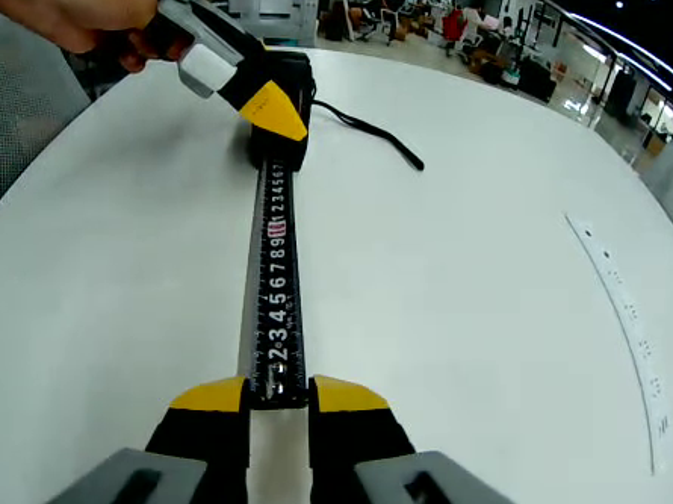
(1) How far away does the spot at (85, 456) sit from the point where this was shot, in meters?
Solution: 0.093
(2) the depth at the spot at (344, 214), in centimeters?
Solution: 23.4
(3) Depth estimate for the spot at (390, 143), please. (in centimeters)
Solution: 32.0
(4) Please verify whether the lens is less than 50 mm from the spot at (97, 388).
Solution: nope
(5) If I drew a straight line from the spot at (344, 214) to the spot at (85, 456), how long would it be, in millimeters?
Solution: 225
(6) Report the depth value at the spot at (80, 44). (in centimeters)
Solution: 13.6
